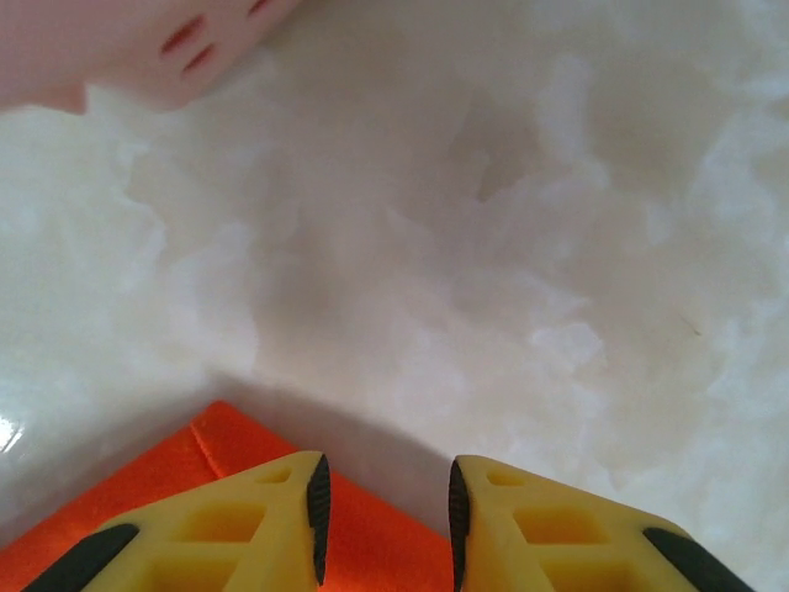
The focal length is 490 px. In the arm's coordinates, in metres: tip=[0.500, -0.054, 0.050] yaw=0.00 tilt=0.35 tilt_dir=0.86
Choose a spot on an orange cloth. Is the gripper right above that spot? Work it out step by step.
Orange cloth: pixel (382, 551)
Going straight down, the gripper lands at: (361, 411)
Error right in the image ≈ 0.004 m
Error up in the image ≈ -0.035 m
Image right, in the arm's axes = (cos(yaw), sin(yaw)) = (cos(0.00), sin(0.00)) = (1.000, 0.000)
Image up, in the arm's axes = (-sin(yaw), cos(yaw)) = (0.000, 1.000)
Move = error right · image right + error up · image up = 0.004 · (1.000, 0.000) + (-0.035) · (0.000, 1.000) = (0.004, -0.035) m
New position = tip + move = (0.500, -0.054) + (0.004, -0.035) = (0.504, -0.089) m
Length of the move = √(0.004² + (-0.035)²) = 0.035 m
Lined up (within 0.02 m)? 0.035 ≥ 0.02, so no
